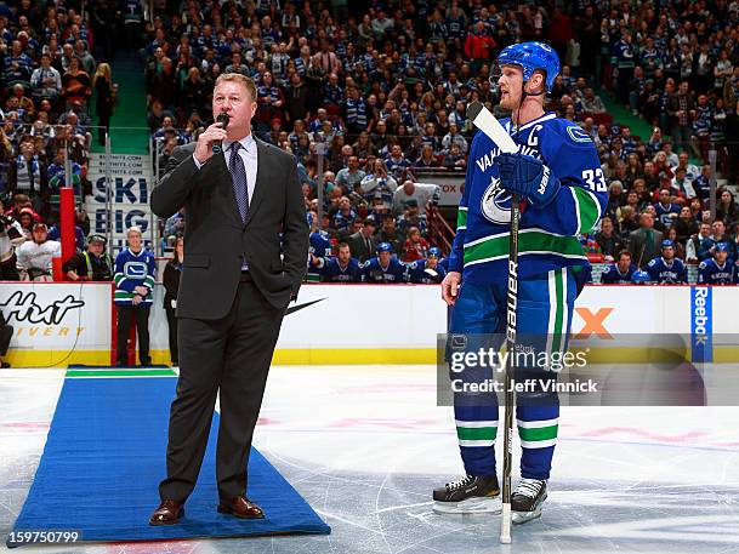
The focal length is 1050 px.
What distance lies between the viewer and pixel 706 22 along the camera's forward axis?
2220 cm

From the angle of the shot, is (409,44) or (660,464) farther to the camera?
(409,44)

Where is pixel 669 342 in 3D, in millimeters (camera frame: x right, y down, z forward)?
(3751, 820, 13201)

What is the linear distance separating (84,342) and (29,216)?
1.64 metres

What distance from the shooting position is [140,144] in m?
12.7

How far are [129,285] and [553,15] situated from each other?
1358cm

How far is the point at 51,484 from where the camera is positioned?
4.77 metres

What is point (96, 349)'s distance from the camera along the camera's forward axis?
1234 centimetres

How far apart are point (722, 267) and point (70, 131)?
832 centimetres

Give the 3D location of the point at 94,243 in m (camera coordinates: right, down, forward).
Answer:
(-3.29, -0.41, 12.60)

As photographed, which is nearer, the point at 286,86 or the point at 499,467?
the point at 499,467

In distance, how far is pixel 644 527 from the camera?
4124 millimetres

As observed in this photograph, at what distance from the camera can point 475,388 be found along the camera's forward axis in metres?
4.41

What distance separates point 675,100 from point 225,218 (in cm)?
1693

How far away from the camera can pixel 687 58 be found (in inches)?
824

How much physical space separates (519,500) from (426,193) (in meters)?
10.0

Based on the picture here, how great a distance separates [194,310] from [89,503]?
973 mm

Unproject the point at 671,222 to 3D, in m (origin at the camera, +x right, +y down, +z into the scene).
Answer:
(4.16, -0.75, 14.51)

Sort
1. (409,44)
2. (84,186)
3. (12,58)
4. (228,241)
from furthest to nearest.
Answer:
1. (409,44)
2. (12,58)
3. (84,186)
4. (228,241)

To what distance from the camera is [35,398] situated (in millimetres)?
9103

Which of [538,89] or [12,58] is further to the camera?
[12,58]

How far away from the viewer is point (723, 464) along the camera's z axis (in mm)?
5690

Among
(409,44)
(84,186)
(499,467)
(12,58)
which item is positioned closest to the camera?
(499,467)
